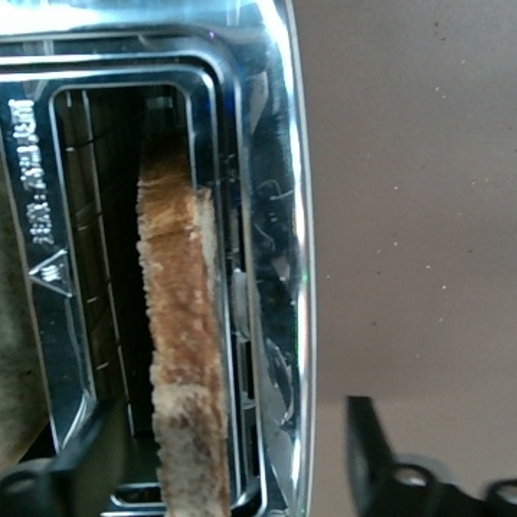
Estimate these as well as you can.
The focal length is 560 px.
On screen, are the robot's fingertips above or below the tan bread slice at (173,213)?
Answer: below
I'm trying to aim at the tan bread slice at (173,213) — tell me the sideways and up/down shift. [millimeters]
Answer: left: 13 millimetres, then up: 64 millimetres
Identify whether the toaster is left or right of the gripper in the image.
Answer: left
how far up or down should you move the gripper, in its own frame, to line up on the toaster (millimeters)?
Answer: up: 114 millimetres
